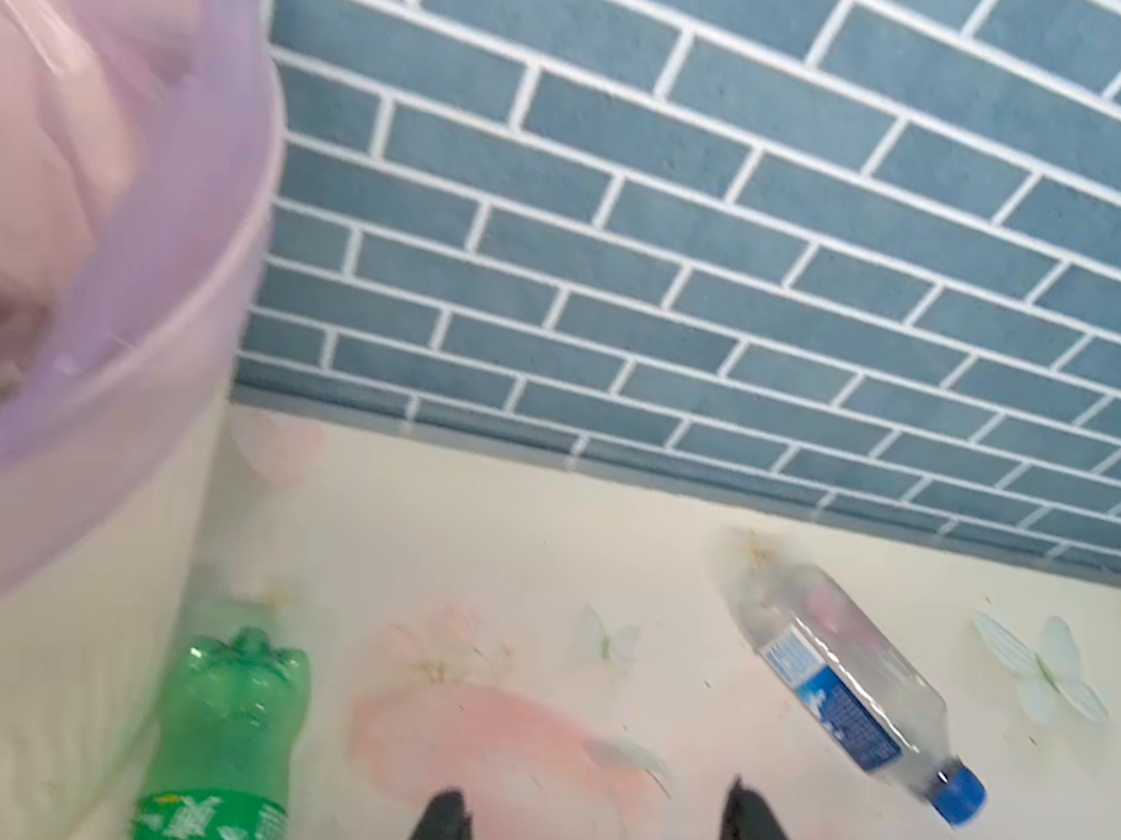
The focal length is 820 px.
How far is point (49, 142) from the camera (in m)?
0.31
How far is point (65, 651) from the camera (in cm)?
21.0
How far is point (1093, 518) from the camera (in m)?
0.72
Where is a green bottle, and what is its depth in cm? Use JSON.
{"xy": [208, 825], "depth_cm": 32.1}
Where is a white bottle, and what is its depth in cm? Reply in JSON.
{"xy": [799, 615], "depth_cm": 51.8}
